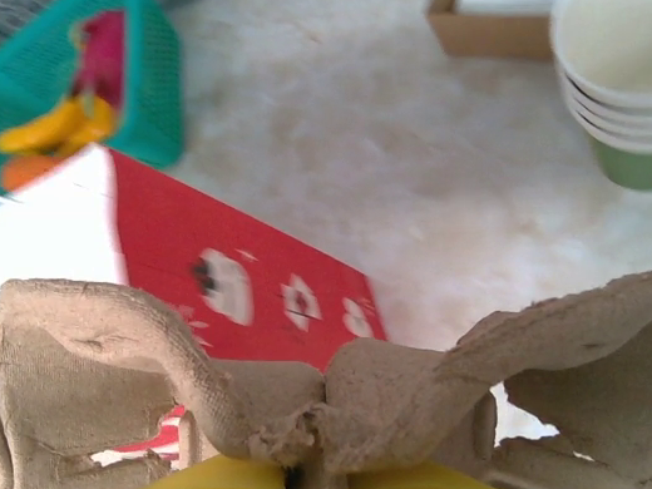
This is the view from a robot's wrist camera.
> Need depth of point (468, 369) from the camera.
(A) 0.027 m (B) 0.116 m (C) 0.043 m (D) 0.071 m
D
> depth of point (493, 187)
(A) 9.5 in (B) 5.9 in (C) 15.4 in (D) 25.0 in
C
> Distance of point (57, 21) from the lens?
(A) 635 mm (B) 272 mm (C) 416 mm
A
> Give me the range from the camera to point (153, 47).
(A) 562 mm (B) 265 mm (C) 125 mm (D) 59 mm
A
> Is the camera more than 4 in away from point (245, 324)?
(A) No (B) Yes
B
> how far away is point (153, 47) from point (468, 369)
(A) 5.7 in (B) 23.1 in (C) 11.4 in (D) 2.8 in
B
